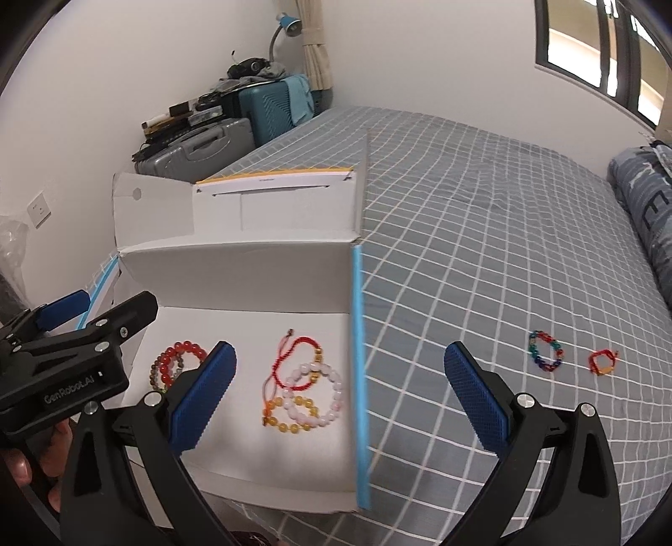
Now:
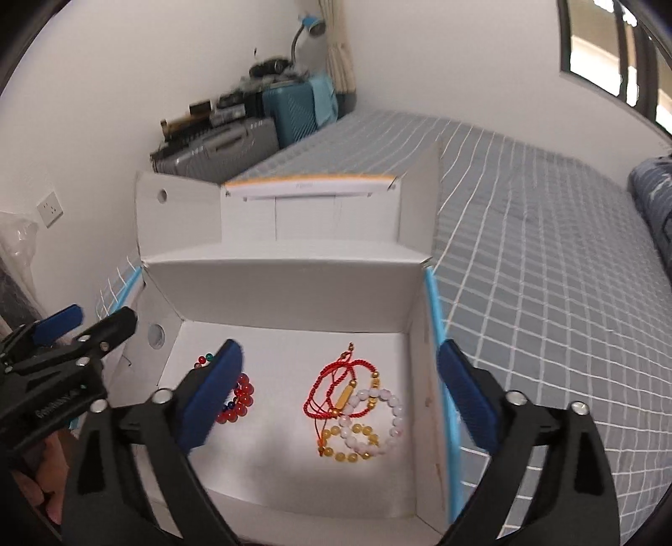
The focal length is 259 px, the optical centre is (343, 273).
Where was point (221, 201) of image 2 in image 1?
[192, 198]
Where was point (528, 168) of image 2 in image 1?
[500, 159]
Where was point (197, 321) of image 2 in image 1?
[168, 307]
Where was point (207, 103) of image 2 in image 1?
[185, 104]
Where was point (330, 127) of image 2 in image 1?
[304, 125]
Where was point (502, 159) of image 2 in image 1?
[474, 151]
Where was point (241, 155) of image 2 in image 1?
[217, 154]
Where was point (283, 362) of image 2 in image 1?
[237, 340]
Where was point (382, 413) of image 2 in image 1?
[323, 387]
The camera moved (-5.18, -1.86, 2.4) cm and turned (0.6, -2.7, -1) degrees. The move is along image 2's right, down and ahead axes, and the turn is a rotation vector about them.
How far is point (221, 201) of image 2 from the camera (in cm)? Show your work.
Same point in image 1: (192, 198)
Lens distortion: too large to triangulate
Depth ~ 45.2 cm
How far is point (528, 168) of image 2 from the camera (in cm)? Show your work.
Same point in image 1: (500, 159)
Lens distortion: too large to triangulate
Depth ~ 69.4 cm
